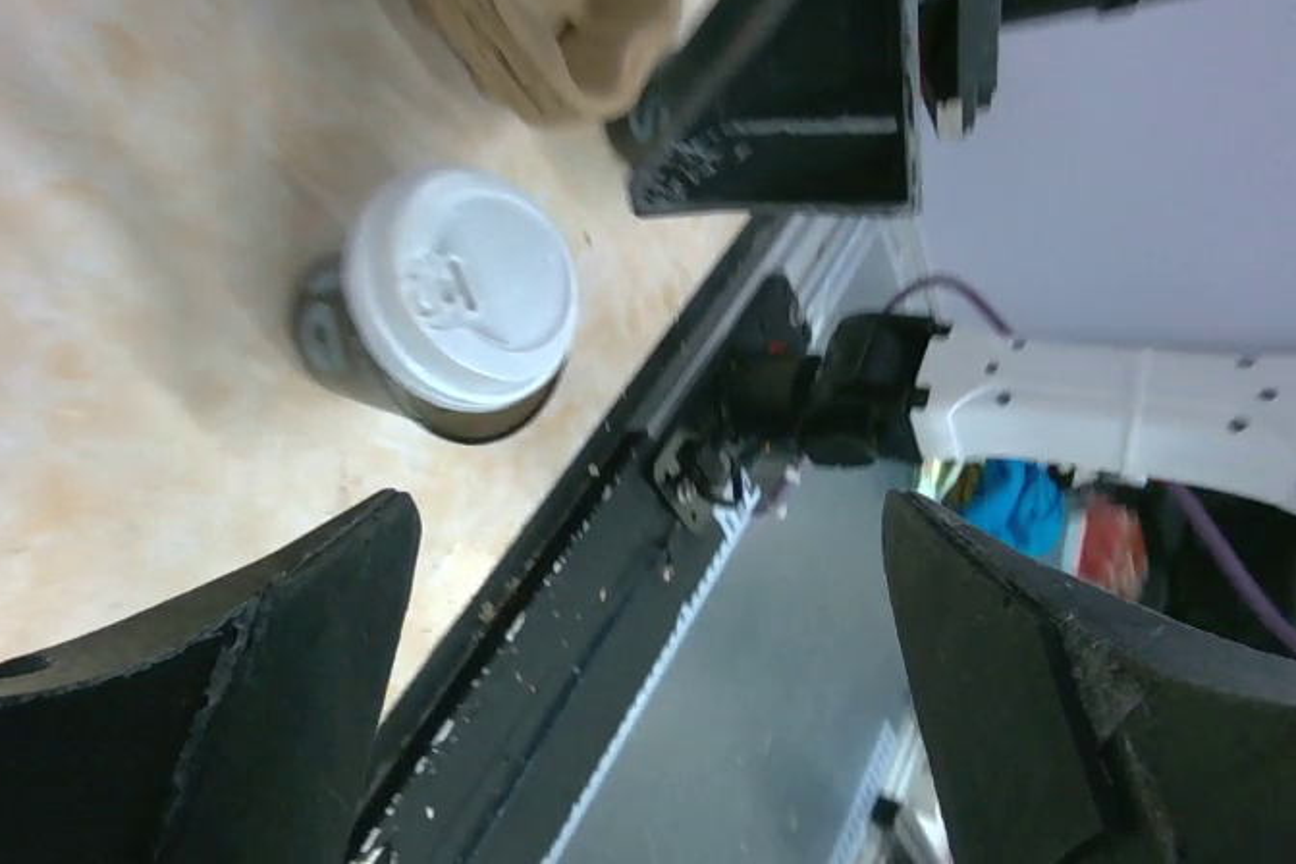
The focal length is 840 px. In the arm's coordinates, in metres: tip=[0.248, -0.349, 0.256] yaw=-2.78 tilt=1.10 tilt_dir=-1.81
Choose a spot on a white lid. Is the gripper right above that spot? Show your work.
White lid: pixel (459, 270)
Spot straight below the gripper: (164, 434)
Offset right in the image ≈ 0.062 m
Offset up in the image ≈ 0.059 m
Image right, in the arm's axes = (cos(yaw), sin(yaw)) = (cos(-2.78), sin(-2.78)) = (-0.935, -0.354)
Image up, in the arm's axes = (-sin(yaw), cos(yaw)) = (0.354, -0.935)
Move = offset right · image right + offset up · image up = 0.062 · (-0.935, -0.354) + 0.059 · (0.354, -0.935) = (-0.037, -0.077) m
Goal = tip + move = (0.248, -0.349) + (-0.037, -0.077) = (0.211, -0.426) m
Length of the move = √((-0.037)² + (-0.077)²) = 0.085 m
Lined up (within 0.02 m)? 0.085 ≥ 0.02, so no
